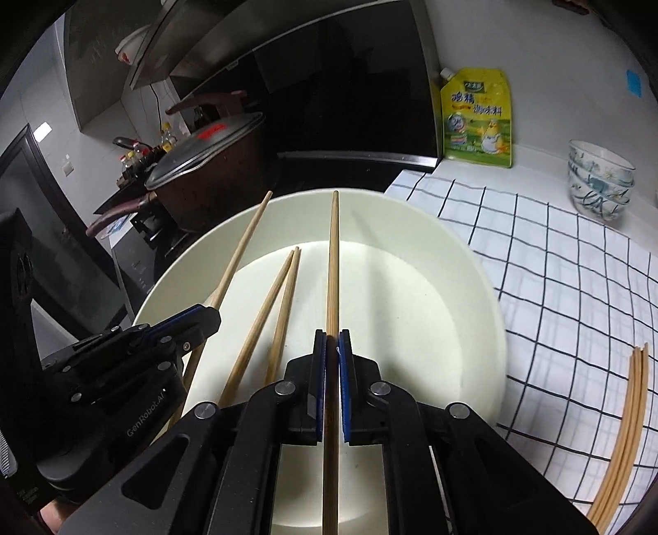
Could you check if pixel x=336, y=267 is closer to the camera than 240 millimetres?
Answer: yes
Find which of pixel x=389, y=287 and pixel x=262, y=270 lies farther from the camera.
Answer: When pixel x=389, y=287 and pixel x=262, y=270 are compared by camera distance, the farther is pixel x=262, y=270.
Determine whether pixel x=520, y=248 is located at a distance greater than 100 millimetres from the camera.
Answer: yes
